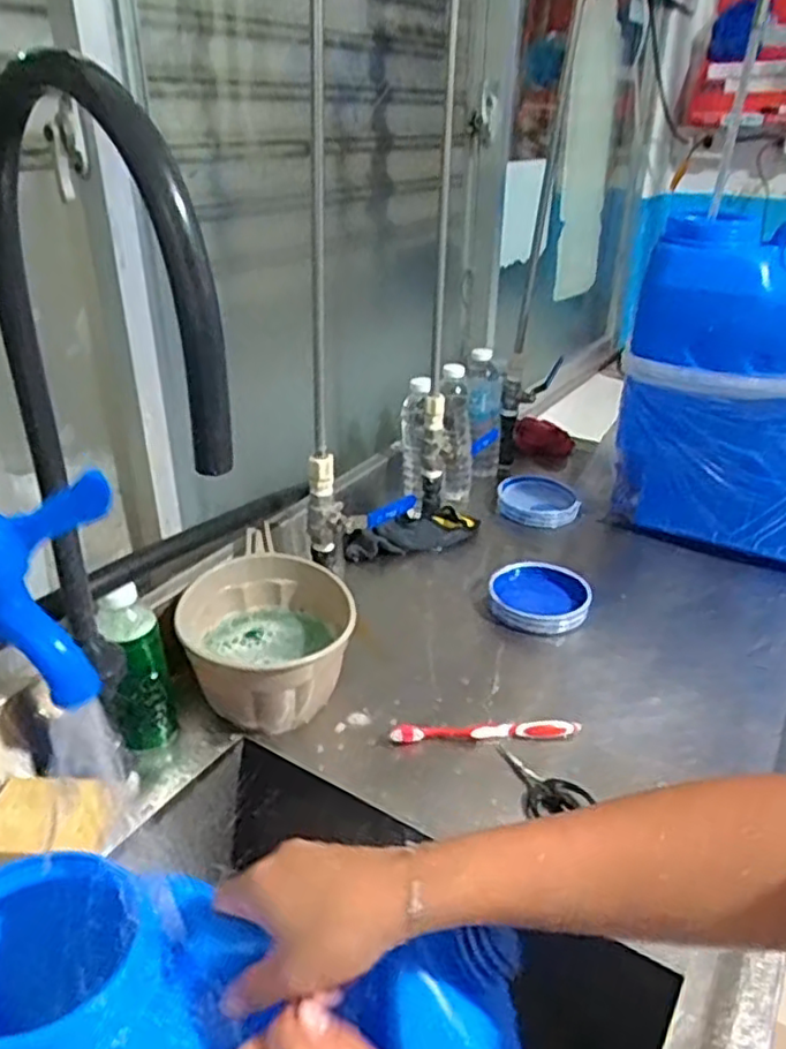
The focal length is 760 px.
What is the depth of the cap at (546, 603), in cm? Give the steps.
Endpoints: (487, 599), (592, 599)
Physical size ≈ 12.8 cm
Size in pixels = 592 - 487 = 105 px
Distance = focal length · physical size / size in pixels = 760 · 12.8 / 105 = 92.6 cm
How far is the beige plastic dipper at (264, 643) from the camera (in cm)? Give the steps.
Endpoints: (208, 705), (338, 576)
Physical size ≈ 19.1 cm
Size in pixels = √((338 - 208)² + (705 - 576)²) = 183 px
Distance = focal length · physical size / size in pixels = 760 · 19.1 / 183 = 79.3 cm
